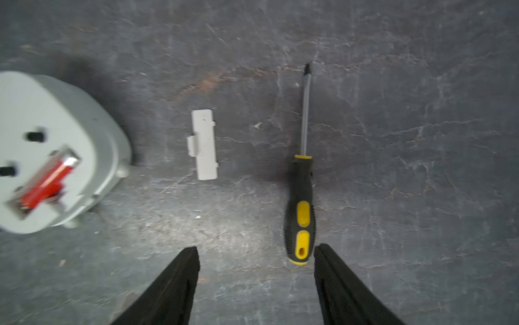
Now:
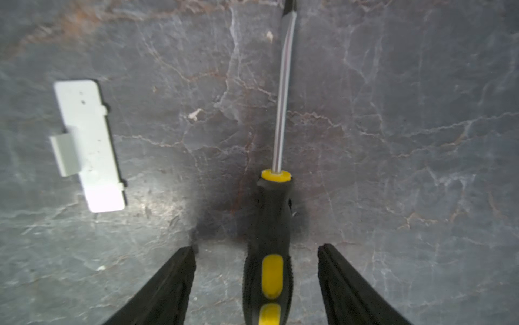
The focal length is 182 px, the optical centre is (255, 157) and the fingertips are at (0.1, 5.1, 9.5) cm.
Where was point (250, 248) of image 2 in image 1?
[288, 202]
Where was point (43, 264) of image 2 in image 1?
[167, 212]
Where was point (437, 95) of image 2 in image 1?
[396, 112]
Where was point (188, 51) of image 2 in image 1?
[256, 94]
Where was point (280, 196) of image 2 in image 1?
[306, 166]
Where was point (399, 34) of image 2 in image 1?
[368, 80]
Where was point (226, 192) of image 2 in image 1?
[273, 170]
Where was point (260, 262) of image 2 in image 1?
[295, 206]
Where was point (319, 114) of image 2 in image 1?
[326, 124]
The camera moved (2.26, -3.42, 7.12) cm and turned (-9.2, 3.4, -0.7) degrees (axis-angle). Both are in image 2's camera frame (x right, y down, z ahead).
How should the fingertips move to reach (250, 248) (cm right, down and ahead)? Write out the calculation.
In image 1: (288, 202)
Lens distortion: small
Without the rotation = (288, 202) rotated by (9.2, -3.4, 0.7) degrees = (276, 172)
Shift in y = 172 - 248 = -76 px
Pixels from centre = 172 - 157 = 15 px
Depth = (focal length * move down - pixels from centre * move ahead) / shift = (182 * (-3.42) - 15 * 7.12) / (-76) = (-622.44 - 106.8) / (-76) = -729.24 / (-76) = 9.6 cm
Right of the camera ≈ -0.3 cm
Down from the camera ≈ 4.5 cm
Offset = (right, down, depth) - fingertips = (-0.3, 4.5, 9.6) - (0.1, 5.1, 9.5) = (-0.4, -0.6, 0.1) cm
If I closed now, would that point be between the fingertips? yes
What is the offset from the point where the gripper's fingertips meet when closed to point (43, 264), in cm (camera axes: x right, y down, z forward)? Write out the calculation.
In image 1: (167, 212)
Lens distortion: small
Without the rotation = (167, 212) rotated by (9.2, -3.4, 0.7) degrees = (156, 181)
Shift in x = 156 - 43 = 113 px
Pixels from centre = 156 - 255 = -99 px
Depth = (focal length * move right - pixels from centre * move ahead) / shift = (182 * 2.26 - (-99) * 7.12) / 113 = (411.32 - (-704.88)) / 113 = 1116.2 / 113 = 9.9 cm
Right of the camera ≈ -11.6 cm
Down from the camera ≈ 5.5 cm
Offset = (right, down, depth) - fingertips = (-11.6, 5.5, 9.9) - (0.1, 5.1, 9.5) = (-11.7, 0.4, 0.4) cm
If I closed now, would that point be between the fingertips? no
